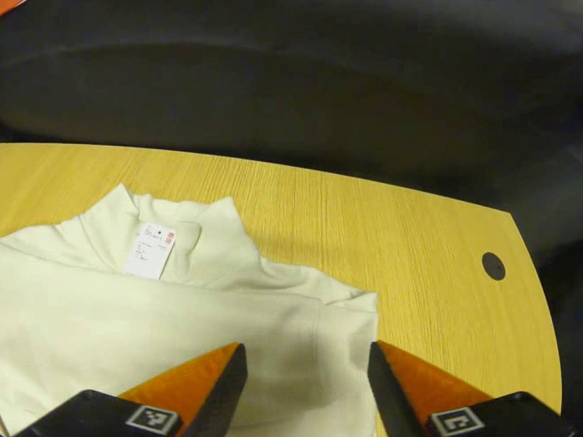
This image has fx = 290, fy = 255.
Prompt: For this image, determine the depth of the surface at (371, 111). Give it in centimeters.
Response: Somewhere near 31.4cm.

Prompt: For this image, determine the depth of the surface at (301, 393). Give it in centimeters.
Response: Somewhere near 19.9cm.

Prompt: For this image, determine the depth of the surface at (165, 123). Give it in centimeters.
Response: Somewhere near 33.5cm.

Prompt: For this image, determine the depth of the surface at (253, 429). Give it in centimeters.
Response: Somewhere near 17.4cm.

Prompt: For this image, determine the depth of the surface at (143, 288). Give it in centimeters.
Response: Somewhere near 24.4cm.

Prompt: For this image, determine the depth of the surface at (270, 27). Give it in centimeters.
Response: Somewhere near 22.4cm.

